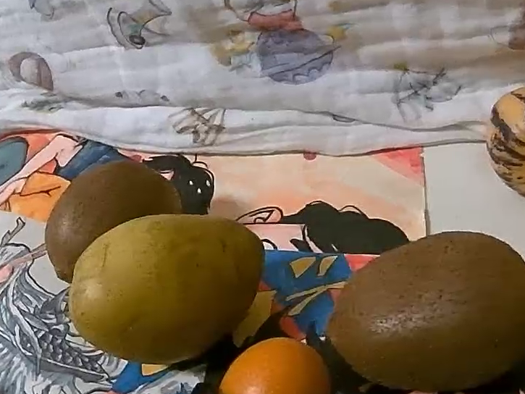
Q1. gripper aperture needed for the yellow-green fruit at [158, 289]? In centimeters, please.
A1. 6.5 cm

Q2. Along the viewing direction, how far away is the yellow-green fruit at [158, 289]? In centimeters, please.
A2. 17.3 cm

